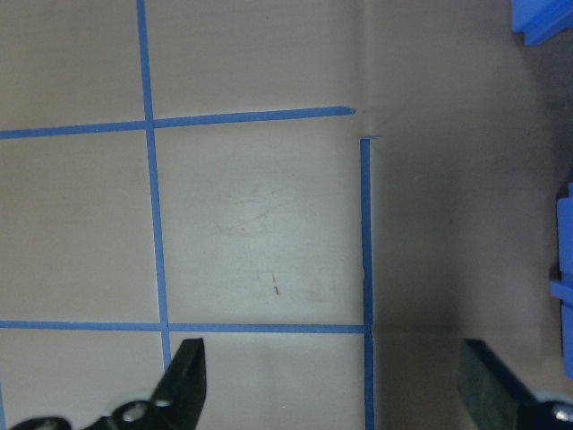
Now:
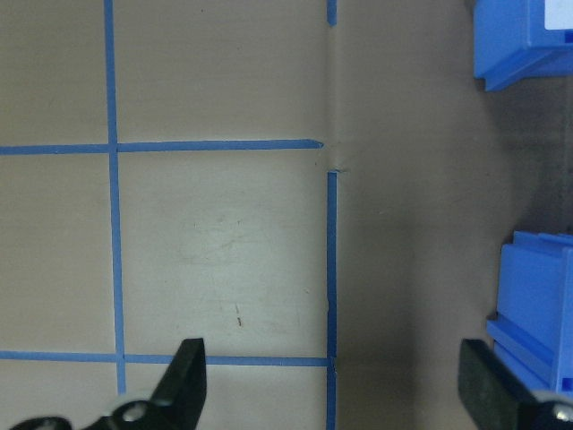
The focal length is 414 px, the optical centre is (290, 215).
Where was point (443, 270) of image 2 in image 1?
[482, 235]
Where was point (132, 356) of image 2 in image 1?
[176, 325]
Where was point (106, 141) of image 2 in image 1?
[142, 118]
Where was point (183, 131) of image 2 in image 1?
[216, 104]
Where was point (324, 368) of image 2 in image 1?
[361, 335]
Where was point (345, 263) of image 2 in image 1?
[380, 230]
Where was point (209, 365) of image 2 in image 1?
[248, 333]
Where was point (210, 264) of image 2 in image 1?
[247, 235]
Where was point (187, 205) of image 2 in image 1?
[222, 177]
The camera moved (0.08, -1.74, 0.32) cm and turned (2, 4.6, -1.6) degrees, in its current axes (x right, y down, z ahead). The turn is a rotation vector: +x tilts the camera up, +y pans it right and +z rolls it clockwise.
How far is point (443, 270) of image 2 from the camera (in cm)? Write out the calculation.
Same point in image 1: (482, 235)
Lens distortion: small
With the camera's turn undone = (482, 235) rotated by (-2, -4.6, 1.6) degrees = (443, 253)
Disparity in y = 253 - 270 = -17 px
Pixels from centre = 253 - 215 = 38 px
Depth = (focal length * move down - pixels from centre * move ahead) / disparity = (414 * (-1.74) - 38 * 0.32) / (-17) = (-720.36 - 12.16) / (-17) = -732.52 / (-17) = 43.1 cm
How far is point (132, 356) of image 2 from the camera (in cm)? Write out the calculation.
Same point in image 1: (176, 325)
Lens distortion: small
With the camera's turn undone = (176, 325) rotated by (-2, -4.6, 1.6) degrees = (135, 340)
Disparity in y = 340 - 356 = -16 px
Pixels from centre = 340 - 215 = 125 px
Depth = (focal length * move down - pixels from centre * move ahead) / disparity = (414 * (-1.74) - 125 * 0.32) / (-16) = (-720.36 - 40) / (-16) = -760.36 / (-16) = 47.5 cm
